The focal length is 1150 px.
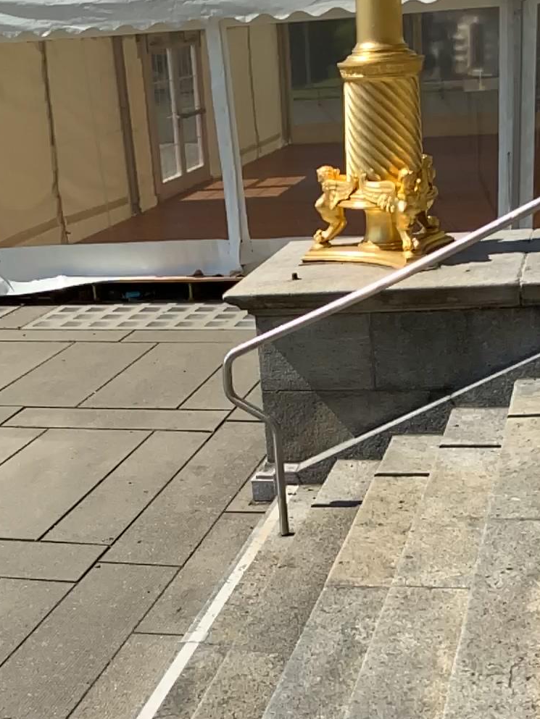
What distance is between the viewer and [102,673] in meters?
4.40

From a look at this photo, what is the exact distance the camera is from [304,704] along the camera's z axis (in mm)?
3526

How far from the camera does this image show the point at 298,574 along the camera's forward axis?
4.65m

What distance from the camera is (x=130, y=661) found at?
4.41 metres

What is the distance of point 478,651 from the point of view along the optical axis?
3.24 metres

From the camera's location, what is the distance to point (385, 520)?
483cm

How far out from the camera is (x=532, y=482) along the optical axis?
14.4 ft
